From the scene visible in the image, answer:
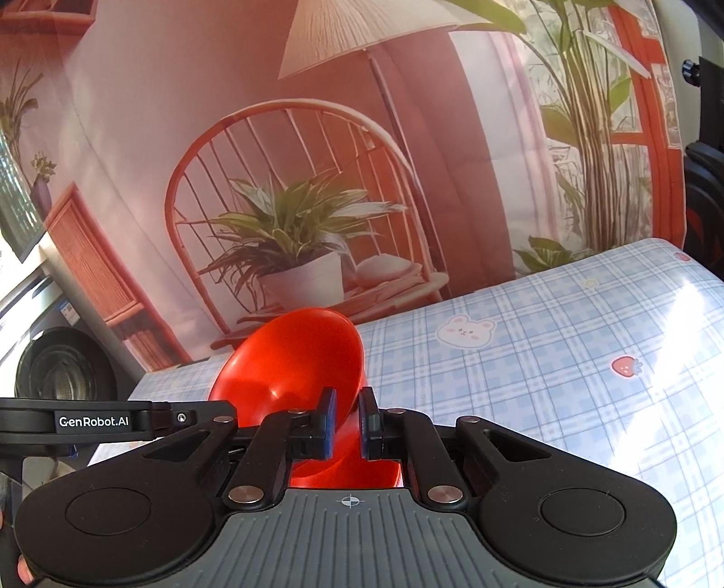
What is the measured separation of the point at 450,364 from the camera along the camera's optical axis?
321 mm

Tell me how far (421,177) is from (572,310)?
0.26 meters

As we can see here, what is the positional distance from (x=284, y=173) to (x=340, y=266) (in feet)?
0.55

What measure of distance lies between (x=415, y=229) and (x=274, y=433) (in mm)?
446

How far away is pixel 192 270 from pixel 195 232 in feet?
0.25

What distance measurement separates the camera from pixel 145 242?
1.710 feet

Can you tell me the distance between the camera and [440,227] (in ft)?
1.57

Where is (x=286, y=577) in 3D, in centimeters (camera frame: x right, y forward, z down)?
(-0.9, 3.7, 3.7)

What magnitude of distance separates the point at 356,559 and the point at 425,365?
0.30 metres

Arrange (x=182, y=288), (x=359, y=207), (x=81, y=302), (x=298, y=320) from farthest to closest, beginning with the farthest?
(x=81, y=302)
(x=182, y=288)
(x=359, y=207)
(x=298, y=320)

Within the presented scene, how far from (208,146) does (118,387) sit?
1275 millimetres

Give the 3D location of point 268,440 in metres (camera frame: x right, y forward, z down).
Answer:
(-0.019, 0.078, 0.031)

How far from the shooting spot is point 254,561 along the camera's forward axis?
4.0cm

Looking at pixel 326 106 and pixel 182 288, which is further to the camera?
pixel 182 288

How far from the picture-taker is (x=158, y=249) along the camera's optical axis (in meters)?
0.53

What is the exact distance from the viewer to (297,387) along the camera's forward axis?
202mm

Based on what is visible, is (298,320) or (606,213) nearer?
(298,320)

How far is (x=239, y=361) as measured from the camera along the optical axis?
0.20 meters

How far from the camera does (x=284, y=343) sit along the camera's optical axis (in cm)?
20.2

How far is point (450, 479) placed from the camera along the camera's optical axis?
6.0 cm

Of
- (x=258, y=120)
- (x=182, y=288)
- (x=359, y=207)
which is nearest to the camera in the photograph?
(x=258, y=120)

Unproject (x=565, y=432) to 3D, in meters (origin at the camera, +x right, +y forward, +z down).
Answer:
(0.166, 0.208, 0.089)
